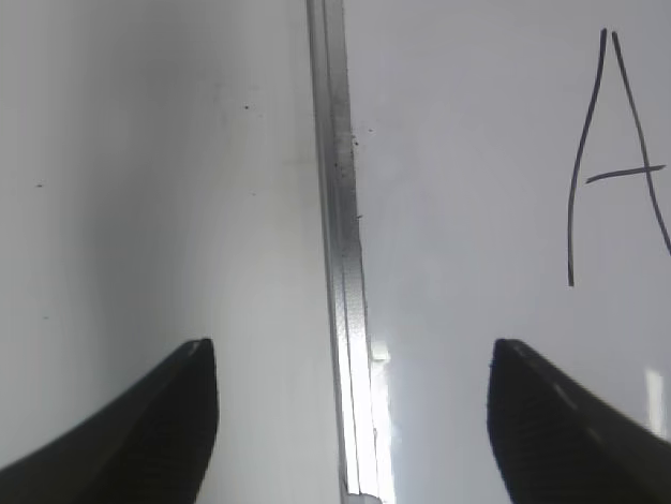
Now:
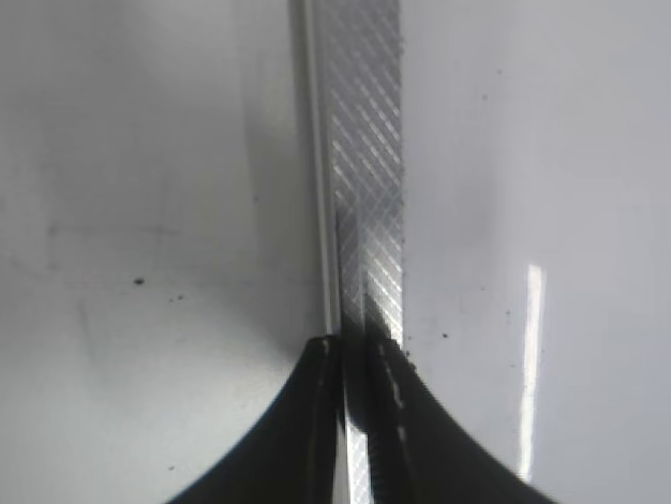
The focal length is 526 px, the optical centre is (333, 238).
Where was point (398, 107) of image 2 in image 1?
[346, 46]
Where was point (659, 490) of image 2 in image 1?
[513, 257]
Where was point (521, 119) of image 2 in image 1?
[400, 54]
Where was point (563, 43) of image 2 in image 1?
[414, 25]
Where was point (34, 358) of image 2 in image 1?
[210, 139]
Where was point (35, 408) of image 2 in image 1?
[207, 159]
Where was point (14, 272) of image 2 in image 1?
[207, 105]
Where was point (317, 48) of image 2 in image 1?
[315, 27]
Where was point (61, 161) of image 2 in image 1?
[227, 66]
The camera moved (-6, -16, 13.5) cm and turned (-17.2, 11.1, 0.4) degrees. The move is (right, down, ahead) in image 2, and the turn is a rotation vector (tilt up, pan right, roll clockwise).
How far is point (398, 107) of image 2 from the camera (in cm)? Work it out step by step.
Match in image 1: (346, 46)
Lens distortion: small
Corrected for the turn = (346, 46) rotated by (17.2, -11.1, -0.4) degrees = (233, -167)
Parallax in y = -167 - 107 = -274 px
Pixels from centre = -167 - 238 = -405 px
Depth = (focal length * move down - pixels from centre * move ahead) / parallax = (526 * (-16) - (-405) * 13.5) / (-274) = (-8416 - (-5467.5)) / (-274) = -2948.5 / (-274) = 10.8 cm
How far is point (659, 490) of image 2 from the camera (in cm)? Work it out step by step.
Match in image 1: (513, 257)
Lens distortion: small
Corrected for the turn = (513, 257) rotated by (17.2, -11.1, -0.4) degrees = (408, 97)
Parallax in y = 97 - 490 = -393 px
Pixels from centre = 97 - 238 = -141 px
Depth = (focal length * move down - pixels from centre * move ahead) / parallax = (526 * (-16) - (-141) * 13.5) / (-393) = (-8416 - (-1903.5)) / (-393) = -6512.5 / (-393) = 16.6 cm
